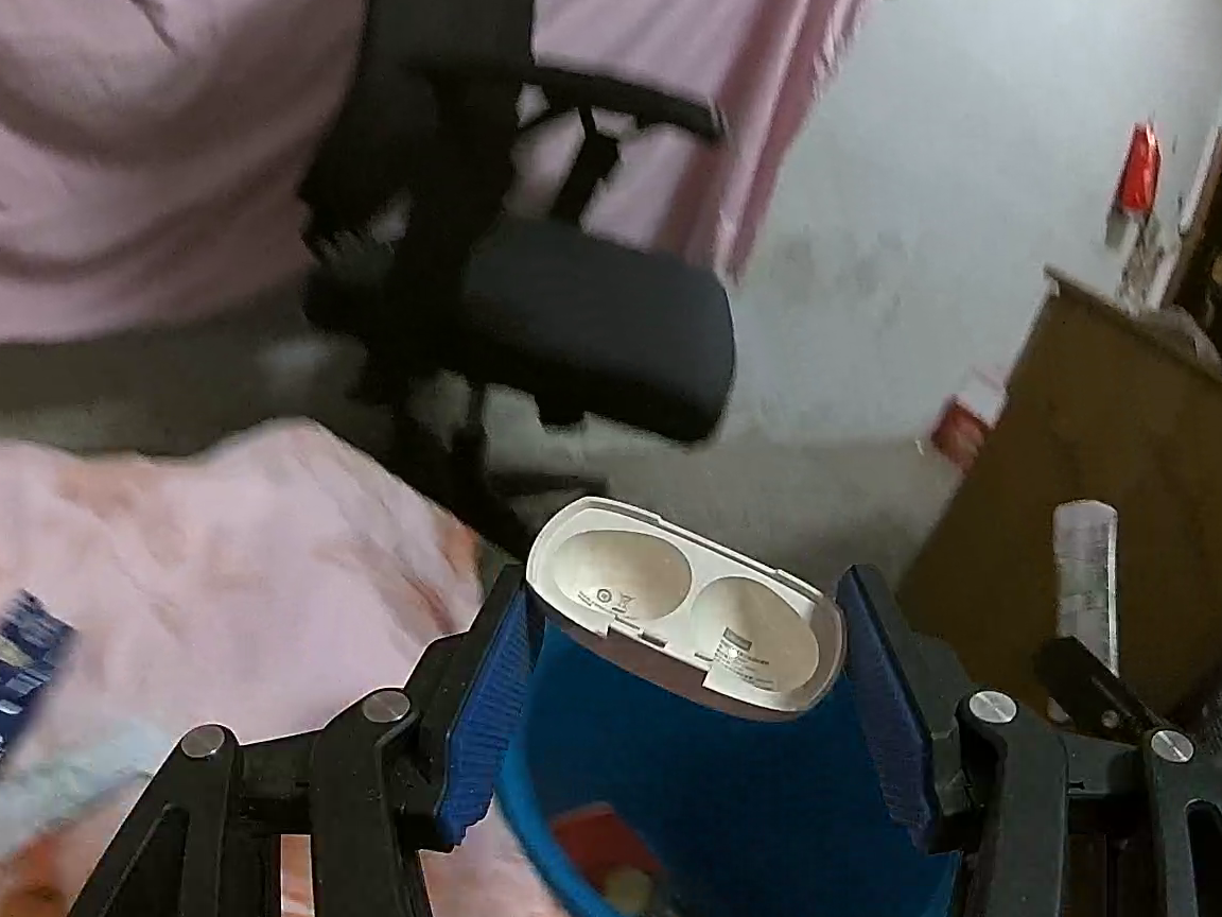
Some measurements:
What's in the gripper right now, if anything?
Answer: It's holding a white case with two oval hollows between its jaws.
How long does the white plastic two-cup tray at pixel (681,611) measure from end to end?
Answer: 0.059 metres
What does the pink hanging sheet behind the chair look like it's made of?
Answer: Fabric
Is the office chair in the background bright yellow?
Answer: No, the chair is black.
Not the pixel distance, the real one: how far is the thing at pixel (182,548) from the blue bin at pixel (734,813)?
Answer: 0.403 metres
